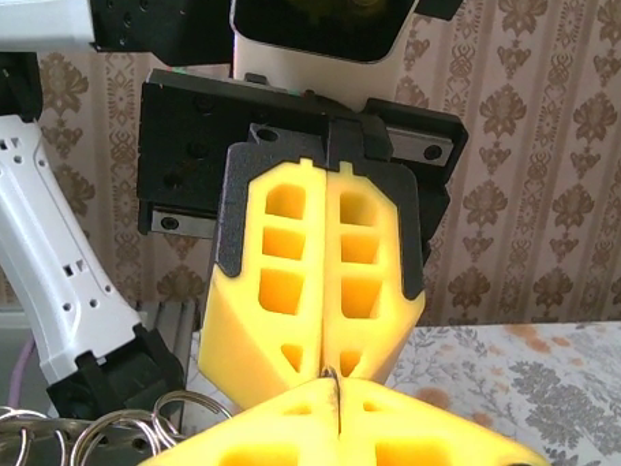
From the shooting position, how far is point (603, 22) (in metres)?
0.676

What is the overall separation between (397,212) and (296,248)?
0.098 ft

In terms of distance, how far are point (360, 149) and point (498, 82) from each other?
24.37 inches

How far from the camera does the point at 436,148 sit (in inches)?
6.97

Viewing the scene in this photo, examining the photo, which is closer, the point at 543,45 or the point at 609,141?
the point at 543,45

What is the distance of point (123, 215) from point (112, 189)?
37 mm

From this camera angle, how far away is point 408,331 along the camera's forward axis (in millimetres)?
124

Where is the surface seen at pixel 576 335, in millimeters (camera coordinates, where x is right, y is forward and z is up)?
(375, 740, -144)

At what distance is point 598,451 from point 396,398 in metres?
0.573

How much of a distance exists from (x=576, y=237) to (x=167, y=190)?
78.3cm

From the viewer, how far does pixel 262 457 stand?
0.074 m

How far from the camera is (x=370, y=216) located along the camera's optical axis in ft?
0.458

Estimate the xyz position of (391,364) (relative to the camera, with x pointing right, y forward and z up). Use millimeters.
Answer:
(19, 124, -30)

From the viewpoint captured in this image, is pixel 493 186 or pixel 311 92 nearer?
pixel 311 92

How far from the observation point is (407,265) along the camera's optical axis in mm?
132

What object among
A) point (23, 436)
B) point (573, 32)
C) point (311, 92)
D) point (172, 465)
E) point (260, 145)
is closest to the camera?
point (172, 465)

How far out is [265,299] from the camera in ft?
0.405

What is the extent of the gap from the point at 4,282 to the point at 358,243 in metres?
0.702

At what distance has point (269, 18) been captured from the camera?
13.2 centimetres

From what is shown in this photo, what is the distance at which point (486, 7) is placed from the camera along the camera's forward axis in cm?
65.0

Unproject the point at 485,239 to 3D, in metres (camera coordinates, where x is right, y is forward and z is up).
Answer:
(0.260, 0.784, -0.010)

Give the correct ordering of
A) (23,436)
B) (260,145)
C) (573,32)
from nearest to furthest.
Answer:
(260,145)
(23,436)
(573,32)

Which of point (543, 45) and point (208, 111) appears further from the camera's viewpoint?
point (543, 45)
